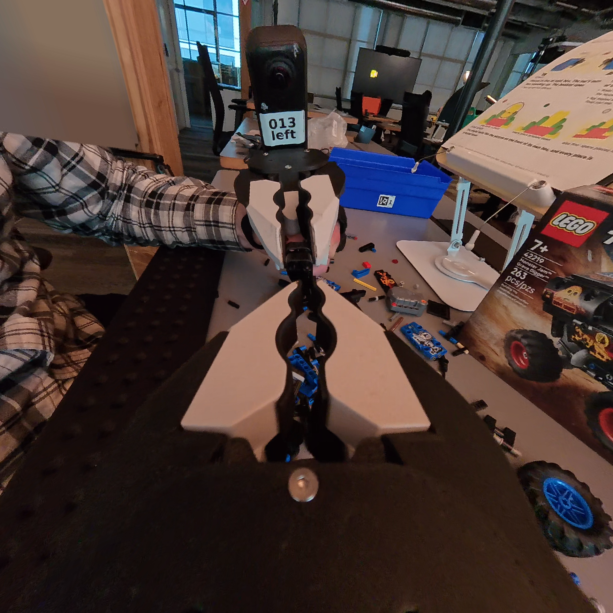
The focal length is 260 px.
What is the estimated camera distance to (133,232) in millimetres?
377

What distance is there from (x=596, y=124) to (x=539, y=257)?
0.691 feet

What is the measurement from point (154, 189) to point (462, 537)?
44.9 centimetres

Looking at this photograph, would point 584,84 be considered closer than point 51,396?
No

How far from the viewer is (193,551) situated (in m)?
0.041

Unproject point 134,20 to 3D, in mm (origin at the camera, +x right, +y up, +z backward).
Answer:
(-355, 591, -531)

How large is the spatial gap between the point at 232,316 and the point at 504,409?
0.319 metres

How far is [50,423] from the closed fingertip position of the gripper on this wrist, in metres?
0.219

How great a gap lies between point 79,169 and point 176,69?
603.1cm

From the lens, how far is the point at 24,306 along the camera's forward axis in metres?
0.225

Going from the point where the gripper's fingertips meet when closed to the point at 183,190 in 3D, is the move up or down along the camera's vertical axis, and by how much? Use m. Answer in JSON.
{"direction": "up", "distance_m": 0.148}

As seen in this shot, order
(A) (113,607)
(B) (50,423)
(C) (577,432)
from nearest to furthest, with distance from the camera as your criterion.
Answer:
1. (A) (113,607)
2. (B) (50,423)
3. (C) (577,432)

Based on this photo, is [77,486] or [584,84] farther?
[584,84]

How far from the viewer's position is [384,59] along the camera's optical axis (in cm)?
478.6

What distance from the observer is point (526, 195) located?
304 mm

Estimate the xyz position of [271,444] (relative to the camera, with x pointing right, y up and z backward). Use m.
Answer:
(-0.029, -0.113, -0.210)

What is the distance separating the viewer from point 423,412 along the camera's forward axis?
67mm

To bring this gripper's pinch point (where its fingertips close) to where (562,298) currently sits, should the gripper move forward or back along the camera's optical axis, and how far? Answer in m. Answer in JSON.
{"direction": "forward", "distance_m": 0.081}

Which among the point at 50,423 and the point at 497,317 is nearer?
the point at 50,423

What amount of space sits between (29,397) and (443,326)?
45.2cm

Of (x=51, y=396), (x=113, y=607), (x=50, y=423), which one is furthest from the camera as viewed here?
(x=51, y=396)

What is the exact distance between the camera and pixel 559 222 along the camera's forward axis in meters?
0.222

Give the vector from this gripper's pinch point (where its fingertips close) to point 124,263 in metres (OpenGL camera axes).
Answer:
(-1.096, 0.243, -1.391)

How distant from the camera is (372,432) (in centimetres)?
6.4

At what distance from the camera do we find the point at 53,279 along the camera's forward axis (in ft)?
4.473

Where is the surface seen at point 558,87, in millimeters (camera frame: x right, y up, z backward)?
(360, 313, -367)

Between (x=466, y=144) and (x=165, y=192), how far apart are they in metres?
0.483
